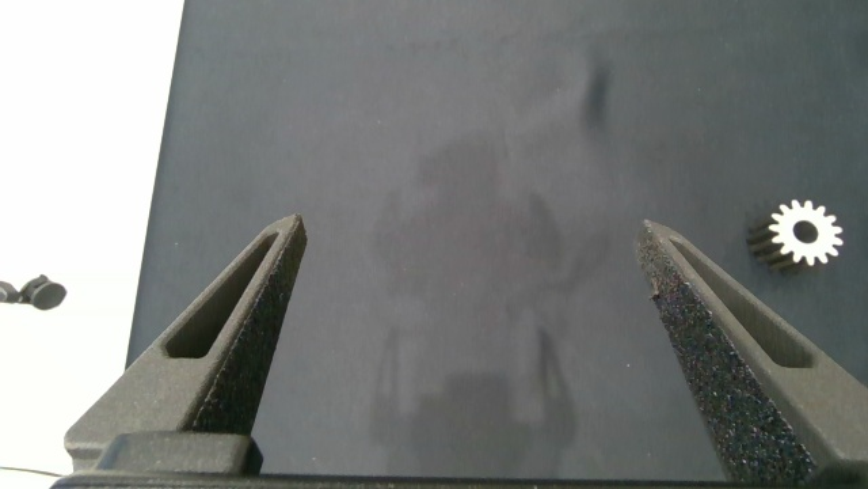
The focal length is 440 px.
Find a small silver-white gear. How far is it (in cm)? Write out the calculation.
Position in the image: (794, 239)
Endpoints: (791, 203), (797, 264)
Size in pixels = sqrt((797 - 791)^2 + (264 - 203)^2) = 61 px
Actual size: about 4.0 cm
Depth = focal length * actual size / size in pixels = 440 * 4.0 / 61 = 28.9 cm
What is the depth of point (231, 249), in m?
0.333
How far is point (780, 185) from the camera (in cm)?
31.1
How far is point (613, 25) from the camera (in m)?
0.356
